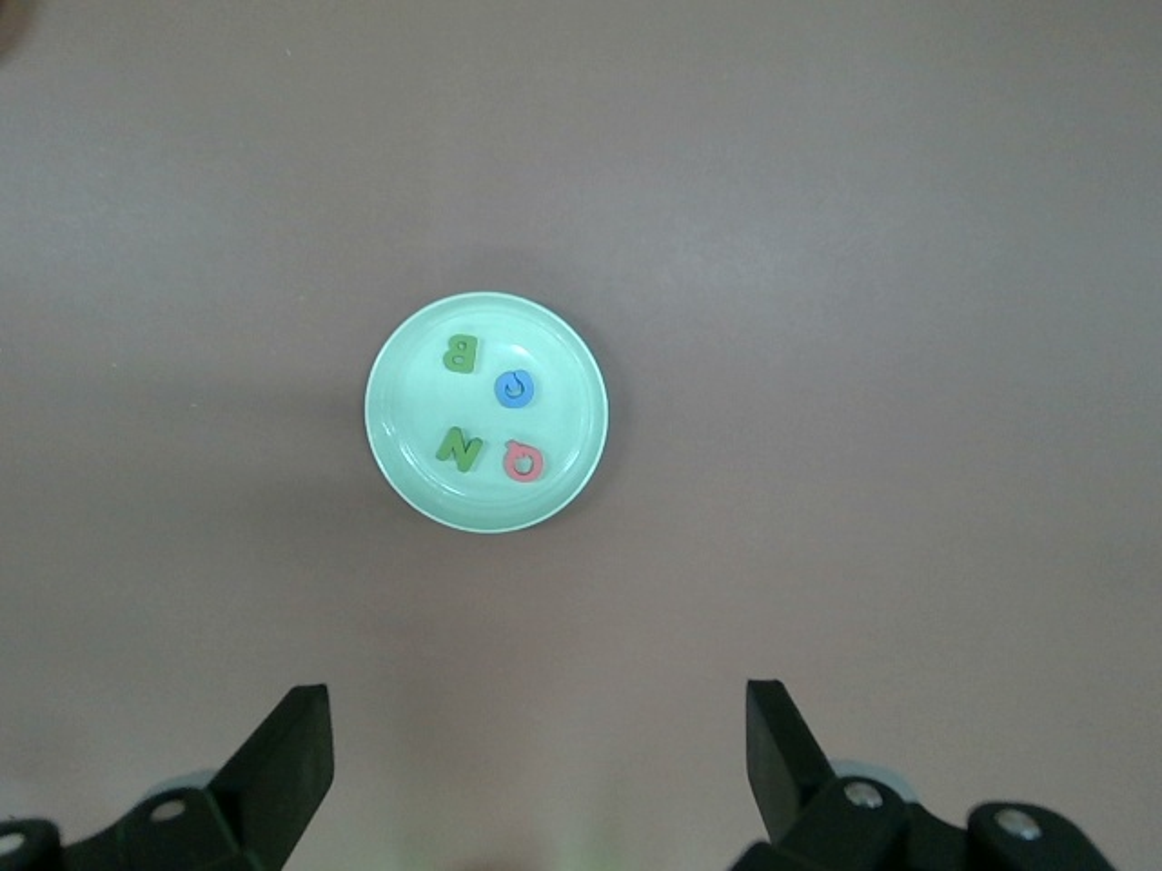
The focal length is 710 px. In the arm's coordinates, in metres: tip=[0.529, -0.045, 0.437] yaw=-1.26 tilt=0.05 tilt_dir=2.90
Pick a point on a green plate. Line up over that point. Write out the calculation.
Green plate: at (565, 409)
Going straight down, the gripper lands at: (581, 426)
Error right in the picture ≈ -0.013 m
Error up in the picture ≈ 0.015 m
Picture right, in the arm's axes = (cos(yaw), sin(yaw)) = (cos(-1.26), sin(-1.26)) = (0.306, -0.952)
Picture up, in the arm's axes = (-sin(yaw), cos(yaw)) = (0.952, 0.306)
Move = error right × picture right + error up × picture up = -0.013 × (0.306, -0.952) + 0.015 × (0.952, 0.306) = (0.010, 0.017) m
Goal = tip + move = (0.529, -0.045) + (0.010, 0.017) = (0.539, -0.028) m
Distance to move = √(0.010² + 0.017²) = 0.01972 m
Lined up before moving (within 0.02 m)? 0.01972 < 0.02, so yes
